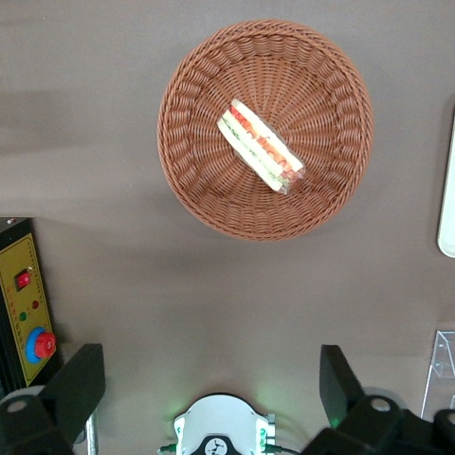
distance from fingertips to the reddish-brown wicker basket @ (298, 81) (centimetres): 44.6
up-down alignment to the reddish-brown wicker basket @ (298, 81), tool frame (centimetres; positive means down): -20.3
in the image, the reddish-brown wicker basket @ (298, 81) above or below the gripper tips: above
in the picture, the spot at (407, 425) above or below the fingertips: below
